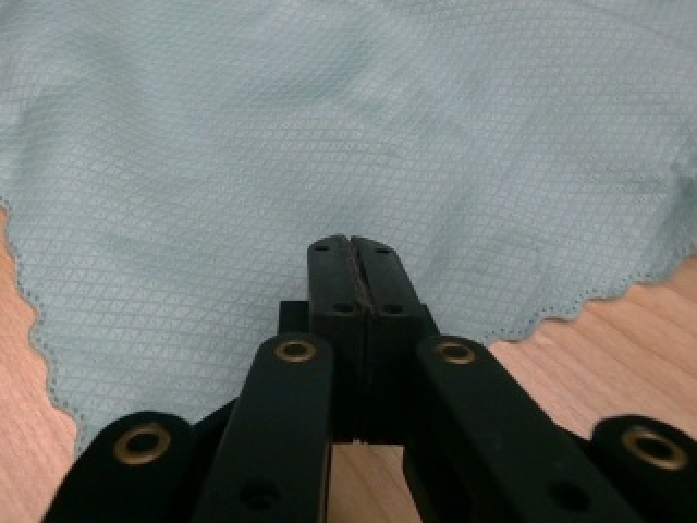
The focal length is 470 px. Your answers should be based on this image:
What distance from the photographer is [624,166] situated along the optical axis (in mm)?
144

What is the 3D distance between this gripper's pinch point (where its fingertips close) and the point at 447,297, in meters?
0.026

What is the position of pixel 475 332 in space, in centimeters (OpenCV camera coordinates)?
(3.0, 1.7, 11.7)

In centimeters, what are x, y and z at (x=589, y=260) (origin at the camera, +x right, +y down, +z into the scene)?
(6.3, 0.0, 12.9)

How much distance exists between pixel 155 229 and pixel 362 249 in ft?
0.179

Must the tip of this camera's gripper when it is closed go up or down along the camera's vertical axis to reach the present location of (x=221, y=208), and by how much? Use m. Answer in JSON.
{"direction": "up", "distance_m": 0.023}

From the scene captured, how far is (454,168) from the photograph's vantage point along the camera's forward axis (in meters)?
0.136

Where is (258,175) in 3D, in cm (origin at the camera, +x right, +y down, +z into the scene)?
(-2.5, -2.3, 12.7)

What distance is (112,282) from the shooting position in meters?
0.109

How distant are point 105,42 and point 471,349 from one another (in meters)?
0.140

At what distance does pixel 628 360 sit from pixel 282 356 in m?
0.091

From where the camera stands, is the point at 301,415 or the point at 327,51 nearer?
the point at 301,415

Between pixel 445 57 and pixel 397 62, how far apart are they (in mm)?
16

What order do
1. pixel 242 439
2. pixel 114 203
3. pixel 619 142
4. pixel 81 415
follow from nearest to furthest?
pixel 242 439
pixel 81 415
pixel 114 203
pixel 619 142

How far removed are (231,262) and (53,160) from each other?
2.27 inches

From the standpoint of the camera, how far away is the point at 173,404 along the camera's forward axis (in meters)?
0.101

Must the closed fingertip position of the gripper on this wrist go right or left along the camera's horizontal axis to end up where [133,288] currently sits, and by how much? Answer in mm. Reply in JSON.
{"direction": "left", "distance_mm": 51}

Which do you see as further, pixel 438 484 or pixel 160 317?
pixel 160 317

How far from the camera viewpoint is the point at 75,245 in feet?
0.366

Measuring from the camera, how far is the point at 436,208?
13.0 centimetres

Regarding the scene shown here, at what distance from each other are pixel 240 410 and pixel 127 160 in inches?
3.60

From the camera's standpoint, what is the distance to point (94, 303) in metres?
0.107

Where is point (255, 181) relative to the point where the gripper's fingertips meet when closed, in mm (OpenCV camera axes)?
(-24, -30, 13)

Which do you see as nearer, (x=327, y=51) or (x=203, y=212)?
(x=203, y=212)

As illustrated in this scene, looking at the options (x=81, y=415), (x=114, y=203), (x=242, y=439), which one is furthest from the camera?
(x=114, y=203)

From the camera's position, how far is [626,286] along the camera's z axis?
0.419 feet

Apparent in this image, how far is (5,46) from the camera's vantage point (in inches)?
5.28
